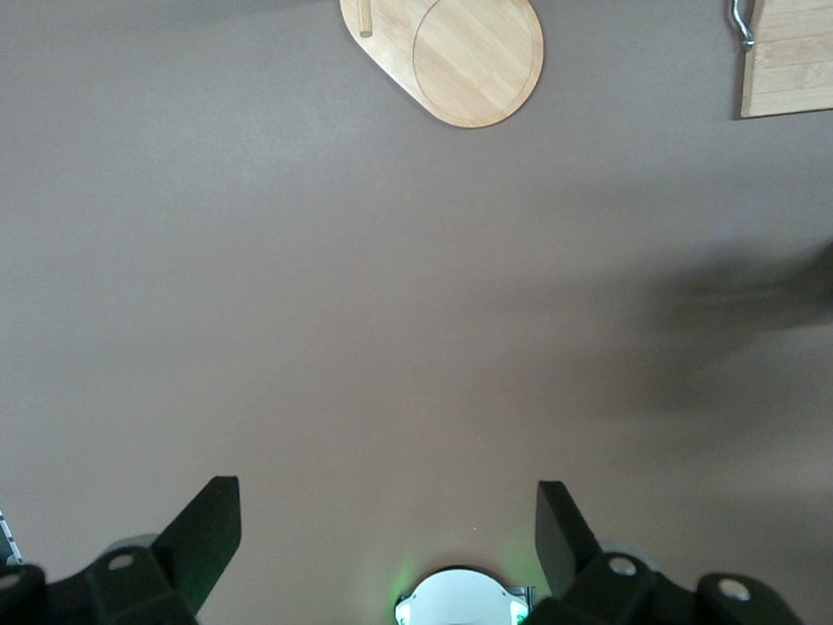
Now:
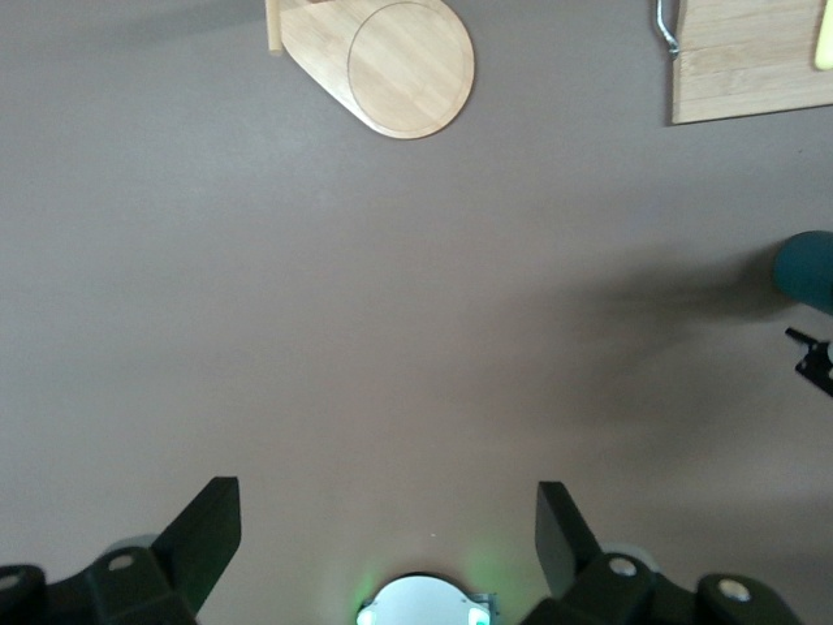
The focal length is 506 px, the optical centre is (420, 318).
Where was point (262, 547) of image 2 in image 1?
[300, 540]
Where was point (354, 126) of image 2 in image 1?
[415, 114]
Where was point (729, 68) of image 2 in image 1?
[805, 60]
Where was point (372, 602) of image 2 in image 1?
[410, 595]
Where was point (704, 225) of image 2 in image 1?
[765, 221]
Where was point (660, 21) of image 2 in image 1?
[736, 12]
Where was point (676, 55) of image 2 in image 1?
[750, 47]
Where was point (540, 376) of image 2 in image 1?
[592, 371]
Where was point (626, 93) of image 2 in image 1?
[695, 85]
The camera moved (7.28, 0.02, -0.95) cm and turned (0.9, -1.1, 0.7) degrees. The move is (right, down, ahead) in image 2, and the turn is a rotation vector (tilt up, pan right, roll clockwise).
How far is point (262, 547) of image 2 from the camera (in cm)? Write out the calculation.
In image 1: (300, 540)
Lens distortion: small
Corrected for the turn = (300, 540) rotated by (-0.9, 1.1, -0.7) degrees = (312, 550)
Parallax in x = 312 - 262 = 50 px
Pixels from centre = 312 - 420 = -108 px
Depth = (focal length × move right - pixels from centre × move ahead) / parallax = (506 × 7.28 - (-108) × (-0.95)) / 50 = (3683.68 - 102.6) / 50 = 3581.08 / 50 = 71.6 cm
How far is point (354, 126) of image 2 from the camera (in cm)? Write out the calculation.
In image 1: (415, 114)
Lens distortion: small
Corrected for the turn = (415, 114) rotated by (-0.9, 1.1, -0.7) degrees = (422, 123)
Parallax in x = 422 - 354 = 68 px
Pixels from centre = 422 - 420 = 2 px
Depth = (focal length × move right - pixels from centre × move ahead) / parallax = (506 × 7.28 - 2 × (-0.95)) / 68 = (3683.68 - (-1.9)) / 68 = 3685.58 / 68 = 54.2 cm
